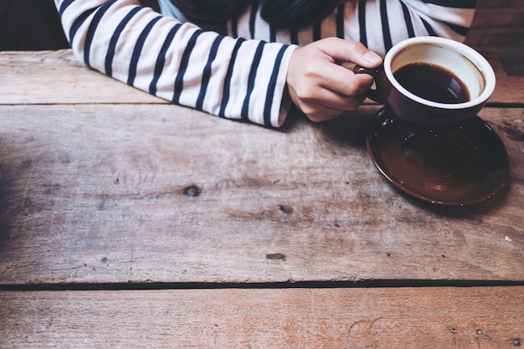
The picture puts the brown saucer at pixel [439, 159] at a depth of 0.596 m.
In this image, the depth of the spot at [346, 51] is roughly 0.587 m.
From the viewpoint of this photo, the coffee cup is 0.577 m away.
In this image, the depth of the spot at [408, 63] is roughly 0.572 m.
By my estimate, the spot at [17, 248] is 0.556 m from the camera.
